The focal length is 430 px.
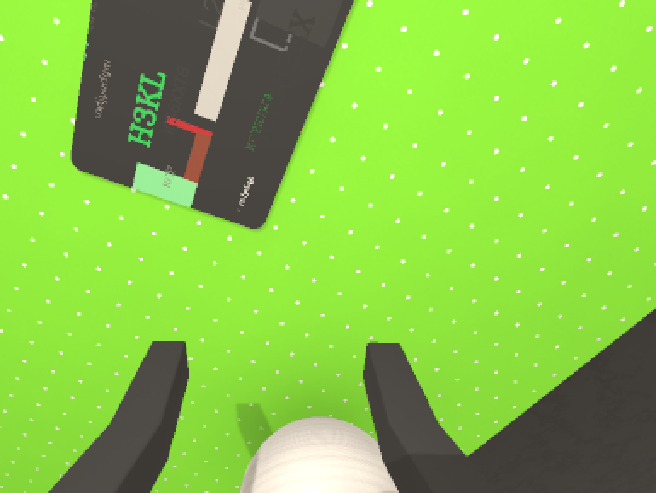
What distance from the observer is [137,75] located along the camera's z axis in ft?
0.33

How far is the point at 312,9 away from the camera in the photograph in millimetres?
98

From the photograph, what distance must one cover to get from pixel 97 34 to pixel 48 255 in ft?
0.21

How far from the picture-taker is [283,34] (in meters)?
0.10

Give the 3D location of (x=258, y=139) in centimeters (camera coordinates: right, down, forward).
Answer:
(-1.9, -2.8, 11.0)

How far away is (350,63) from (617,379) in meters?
1.71

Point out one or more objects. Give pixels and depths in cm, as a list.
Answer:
- card [210, 60]: 10.0 cm

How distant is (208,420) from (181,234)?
0.08 meters

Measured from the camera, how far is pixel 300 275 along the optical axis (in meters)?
0.13

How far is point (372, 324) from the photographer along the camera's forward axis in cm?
14.4

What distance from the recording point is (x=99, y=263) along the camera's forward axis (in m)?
0.12

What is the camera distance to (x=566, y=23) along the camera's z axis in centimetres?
10.7

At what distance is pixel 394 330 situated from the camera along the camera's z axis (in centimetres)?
14.7

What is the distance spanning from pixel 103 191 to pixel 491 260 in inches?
4.56

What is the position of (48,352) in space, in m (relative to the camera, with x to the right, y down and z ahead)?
(-0.096, 0.036, 0.136)
